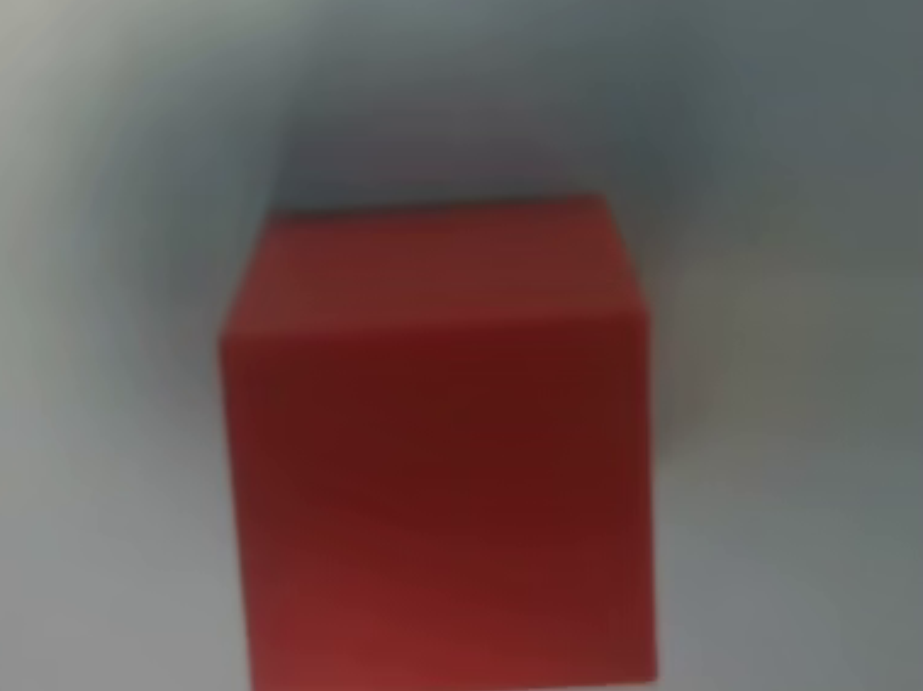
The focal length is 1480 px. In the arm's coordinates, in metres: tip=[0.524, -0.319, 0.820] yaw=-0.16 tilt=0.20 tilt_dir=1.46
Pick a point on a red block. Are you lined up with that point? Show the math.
Red block: pixel (437, 368)
Going straight down, the gripper lands at: (478, 496)
Error right in the image ≈ -0.004 m
Error up in the image ≈ 0.013 m
Image right, in the arm's axes = (cos(yaw), sin(yaw)) = (cos(-0.16), sin(-0.16)) = (0.987, -0.159)
Image up, in the arm's axes = (-sin(yaw), cos(yaw)) = (0.159, 0.987)
Move = error right * image right + error up * image up = -0.004 * (0.987, -0.159) + 0.013 * (0.159, 0.987) = (-0.002, 0.013) m
Target = tip + move = (0.524, -0.319) + (-0.002, 0.013) = (0.522, -0.306) m
Length of the move = sqrt((-0.002)^2 + 0.013^2) = 0.013 m
Lined up (within 0.02 m)? 0.013 < 0.02, so yes
